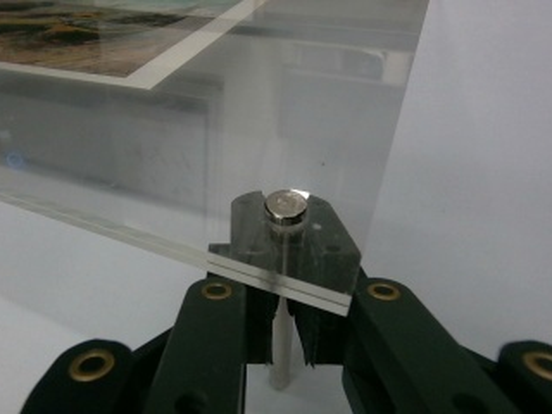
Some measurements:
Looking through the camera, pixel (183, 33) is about 15 cm away.
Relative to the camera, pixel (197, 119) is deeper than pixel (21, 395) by 6 cm.
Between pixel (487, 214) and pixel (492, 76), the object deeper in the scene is pixel (492, 76).
